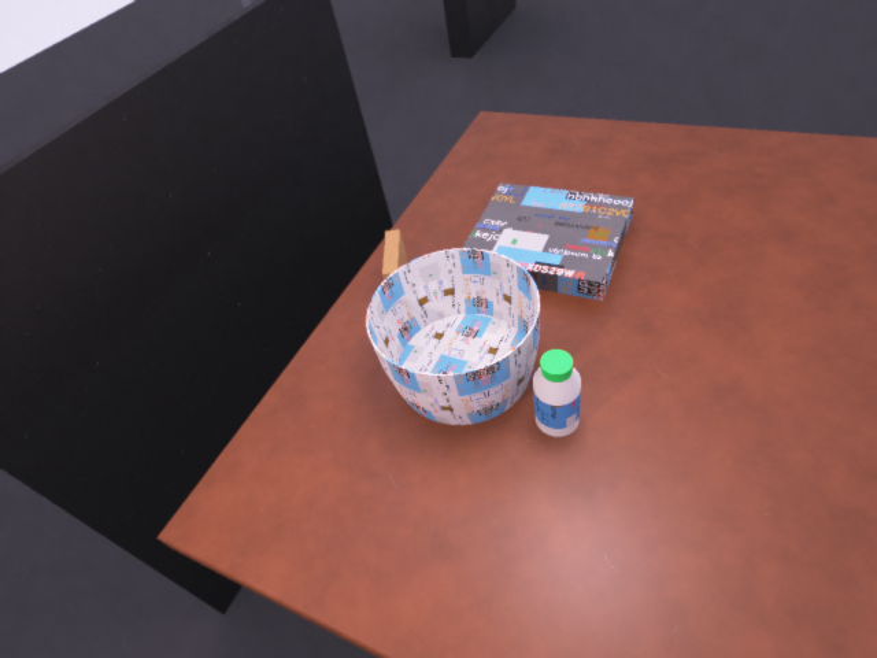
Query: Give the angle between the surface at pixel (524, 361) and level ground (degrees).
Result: 85
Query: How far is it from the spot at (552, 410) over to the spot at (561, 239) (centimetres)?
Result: 28.3
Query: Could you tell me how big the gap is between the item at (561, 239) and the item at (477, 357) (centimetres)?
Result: 6.2
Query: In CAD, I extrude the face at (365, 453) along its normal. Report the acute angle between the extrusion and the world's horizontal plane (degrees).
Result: 90
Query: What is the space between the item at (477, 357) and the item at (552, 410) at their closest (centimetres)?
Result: 1.4
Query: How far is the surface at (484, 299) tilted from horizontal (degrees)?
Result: 81
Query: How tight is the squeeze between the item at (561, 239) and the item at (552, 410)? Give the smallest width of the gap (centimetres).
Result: 15.9
